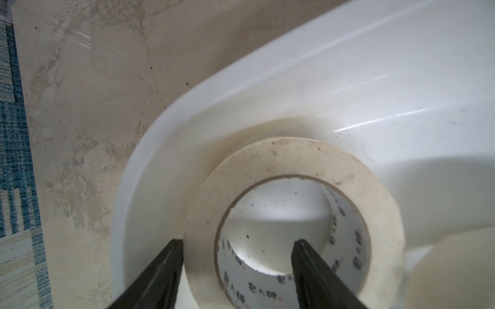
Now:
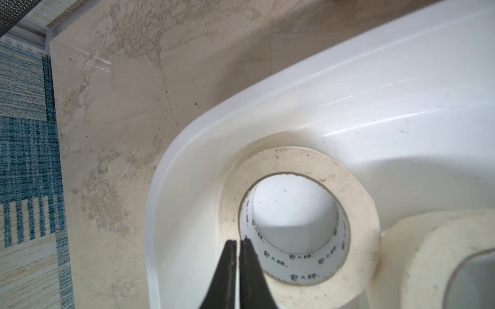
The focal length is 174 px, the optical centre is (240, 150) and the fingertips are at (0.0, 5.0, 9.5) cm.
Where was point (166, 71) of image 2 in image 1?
[150, 42]
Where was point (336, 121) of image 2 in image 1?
[362, 108]
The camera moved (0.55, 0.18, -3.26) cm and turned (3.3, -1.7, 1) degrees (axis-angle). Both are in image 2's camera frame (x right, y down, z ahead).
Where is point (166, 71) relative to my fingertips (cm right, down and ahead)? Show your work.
Match in image 1: (150, 42)
Lens distortion: small
With the camera's turn undone = (150, 42) rotated by (-3.3, 1.7, -1) degrees = (158, 58)
Shift in y = 58 - 71 = -13 px
Pixels from centre = 58 - 150 = -92 px
Depth = (focal length * move down - pixels from centre * move ahead) / shift = (174 * 0.18 - (-92) * (-3.26)) / (-13) = (31.32 - 299.92) / (-13) = -268.6 / (-13) = 20.7 cm
Right of the camera ≈ -8.8 cm
Down from the camera ≈ -8.8 cm
From the fingertips = (right, down, depth) - fingertips = (-8.8, -8.8, 20.7) - (0.0, 5.0, 9.5) = (-8.8, -13.8, 11.2) cm
Would the fingertips close on that exact spot? no
